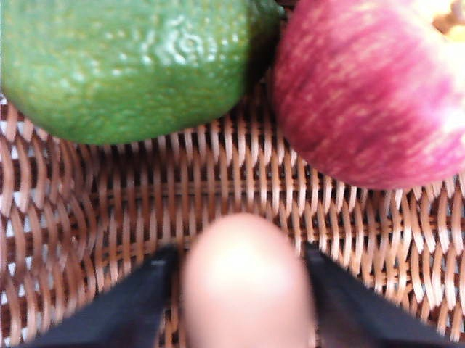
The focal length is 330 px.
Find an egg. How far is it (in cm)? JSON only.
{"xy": [245, 283], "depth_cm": 9.4}
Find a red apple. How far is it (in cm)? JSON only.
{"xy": [368, 79], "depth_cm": 7.0}
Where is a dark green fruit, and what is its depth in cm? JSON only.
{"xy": [102, 72], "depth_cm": 8.1}
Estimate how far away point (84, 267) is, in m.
0.126
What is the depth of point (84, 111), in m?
0.088
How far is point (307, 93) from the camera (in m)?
0.083
